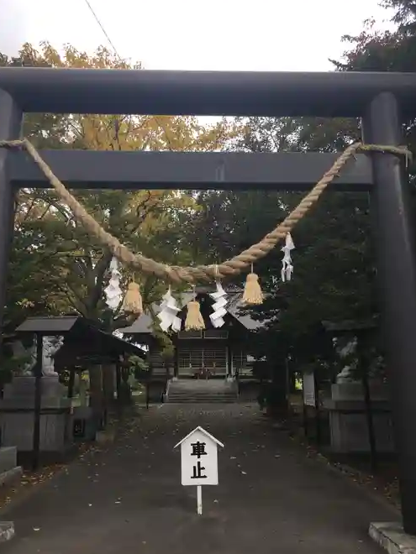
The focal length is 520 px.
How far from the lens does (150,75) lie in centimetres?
537

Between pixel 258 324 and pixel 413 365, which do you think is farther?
pixel 258 324

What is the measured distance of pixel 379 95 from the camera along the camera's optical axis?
545 cm

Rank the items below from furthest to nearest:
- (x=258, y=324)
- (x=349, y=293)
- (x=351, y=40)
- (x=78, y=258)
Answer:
1. (x=258, y=324)
2. (x=78, y=258)
3. (x=351, y=40)
4. (x=349, y=293)

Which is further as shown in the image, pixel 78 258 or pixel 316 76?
pixel 78 258

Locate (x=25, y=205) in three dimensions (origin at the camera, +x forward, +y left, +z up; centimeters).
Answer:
(1413, 492, 194)

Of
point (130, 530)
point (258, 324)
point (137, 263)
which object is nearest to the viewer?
point (137, 263)

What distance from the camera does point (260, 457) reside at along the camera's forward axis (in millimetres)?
11145

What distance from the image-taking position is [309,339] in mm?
11931

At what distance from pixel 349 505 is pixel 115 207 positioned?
30.9 ft

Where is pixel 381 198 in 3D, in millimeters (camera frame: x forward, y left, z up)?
(5238, -1732, 786)

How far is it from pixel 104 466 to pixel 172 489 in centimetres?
284

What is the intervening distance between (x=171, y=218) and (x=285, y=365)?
643 centimetres

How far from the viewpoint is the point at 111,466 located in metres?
10.4

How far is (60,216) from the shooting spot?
15.3 metres

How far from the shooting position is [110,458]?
11348 mm

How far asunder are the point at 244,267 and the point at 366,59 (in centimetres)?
572

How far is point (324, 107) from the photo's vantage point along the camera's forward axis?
18.3 feet

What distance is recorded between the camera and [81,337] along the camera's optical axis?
1260cm

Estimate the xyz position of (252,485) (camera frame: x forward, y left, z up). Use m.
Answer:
(8.37, -0.71, -3.35)

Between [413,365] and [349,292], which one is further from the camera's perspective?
[349,292]

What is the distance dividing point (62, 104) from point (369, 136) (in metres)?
3.26

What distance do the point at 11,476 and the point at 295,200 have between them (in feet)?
26.1
